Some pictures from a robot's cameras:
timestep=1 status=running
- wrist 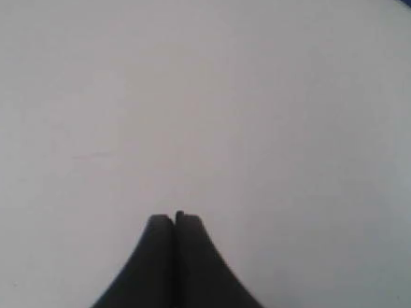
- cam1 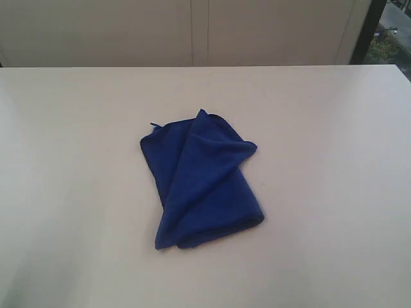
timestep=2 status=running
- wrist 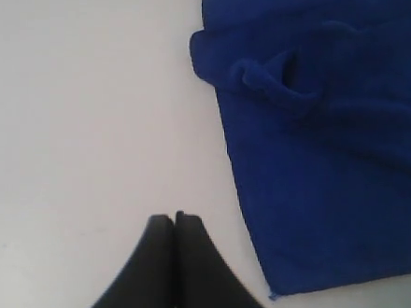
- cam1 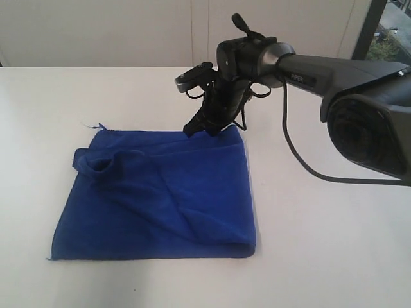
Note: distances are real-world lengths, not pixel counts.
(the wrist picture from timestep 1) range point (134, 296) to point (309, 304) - 16.0 cm
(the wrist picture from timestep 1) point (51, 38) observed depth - 33.5 cm
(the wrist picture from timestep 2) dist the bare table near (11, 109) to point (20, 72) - 3.8 cm
